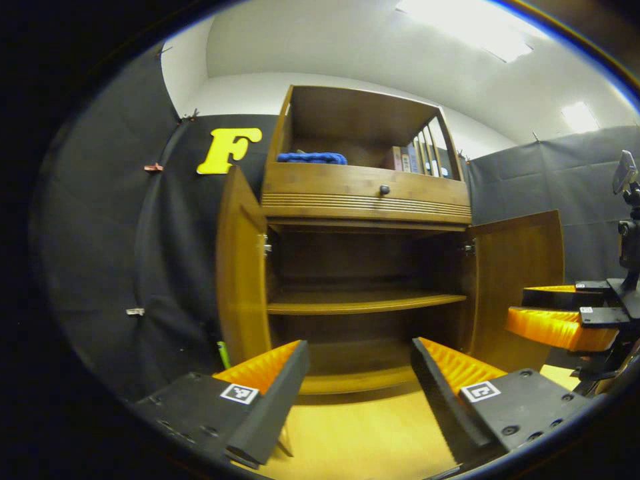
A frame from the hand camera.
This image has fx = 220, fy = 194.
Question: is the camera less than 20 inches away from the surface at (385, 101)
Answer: nope

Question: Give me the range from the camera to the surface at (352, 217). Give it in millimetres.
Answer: Maybe 482 millimetres.

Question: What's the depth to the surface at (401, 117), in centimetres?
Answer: About 72.0 centimetres.

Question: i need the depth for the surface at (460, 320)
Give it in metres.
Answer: I'd say 0.506 metres.

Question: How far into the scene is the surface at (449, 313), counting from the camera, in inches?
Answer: Looks like 22.5 inches.

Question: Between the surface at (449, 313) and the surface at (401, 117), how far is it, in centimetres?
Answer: Just about 89.7 centimetres.

